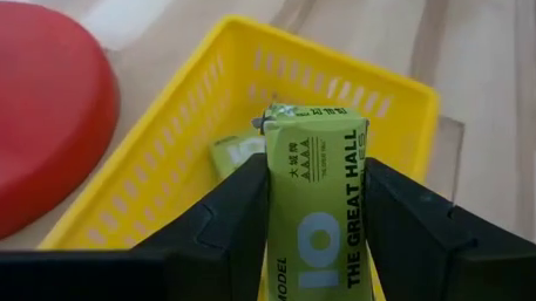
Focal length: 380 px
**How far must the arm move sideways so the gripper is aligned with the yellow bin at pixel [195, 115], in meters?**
left 0.054 m

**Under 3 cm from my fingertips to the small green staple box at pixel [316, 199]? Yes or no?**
yes

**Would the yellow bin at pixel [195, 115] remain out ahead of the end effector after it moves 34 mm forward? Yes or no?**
yes

